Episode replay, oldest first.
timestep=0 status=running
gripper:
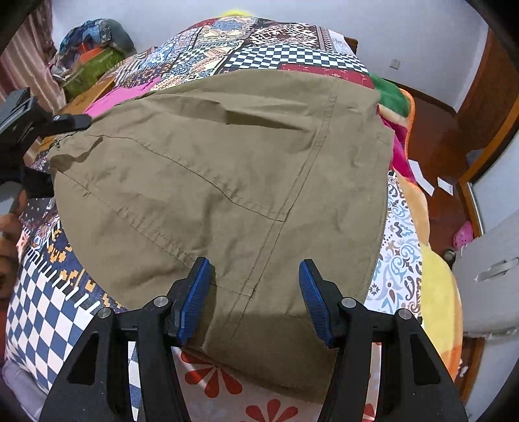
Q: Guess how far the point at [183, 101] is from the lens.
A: Somewhere near 18.4 cm.
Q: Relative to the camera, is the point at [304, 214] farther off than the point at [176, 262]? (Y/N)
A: Y
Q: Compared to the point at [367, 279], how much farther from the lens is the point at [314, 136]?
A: I'd say 5.0 cm.
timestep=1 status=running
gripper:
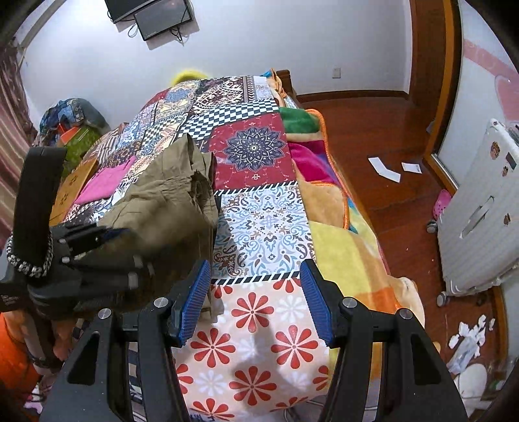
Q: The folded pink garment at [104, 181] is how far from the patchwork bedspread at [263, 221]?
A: Just about 54.3 cm.
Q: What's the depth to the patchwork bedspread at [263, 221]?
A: It's roughly 26.5 cm from the lens.
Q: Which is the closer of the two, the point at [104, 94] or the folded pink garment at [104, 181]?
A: Closer: the folded pink garment at [104, 181]
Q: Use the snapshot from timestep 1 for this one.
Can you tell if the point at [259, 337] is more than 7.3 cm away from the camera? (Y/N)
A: Y
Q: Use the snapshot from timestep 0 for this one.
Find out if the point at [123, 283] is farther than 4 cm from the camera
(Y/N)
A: Y
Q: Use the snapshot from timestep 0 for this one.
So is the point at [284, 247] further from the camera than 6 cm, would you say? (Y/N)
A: Y
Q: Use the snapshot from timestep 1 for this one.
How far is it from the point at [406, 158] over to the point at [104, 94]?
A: approx 238.6 cm
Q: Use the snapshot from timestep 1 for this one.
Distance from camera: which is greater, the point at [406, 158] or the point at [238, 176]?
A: That would be the point at [406, 158].
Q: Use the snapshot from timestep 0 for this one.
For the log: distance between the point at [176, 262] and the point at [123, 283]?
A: About 3.8 cm apart.
